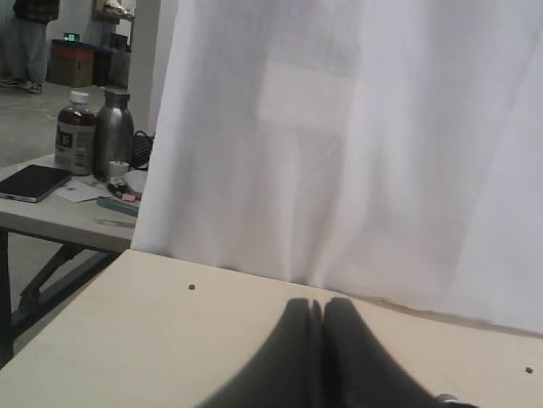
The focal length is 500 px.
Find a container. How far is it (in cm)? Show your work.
Position in the image: (76, 122)
Edge pixels: (73, 173), (78, 91)
Size in pixels = sqrt((78 - 73)^2 + (173 - 91)^2) = 82 px
Real size: about 16.6 cm
Distance = focal length * real size / size in pixels = 500 * 16.6 / 82 = 101.2 cm
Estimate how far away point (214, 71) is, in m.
0.65
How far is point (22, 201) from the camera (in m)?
0.86
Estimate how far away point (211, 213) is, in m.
0.70
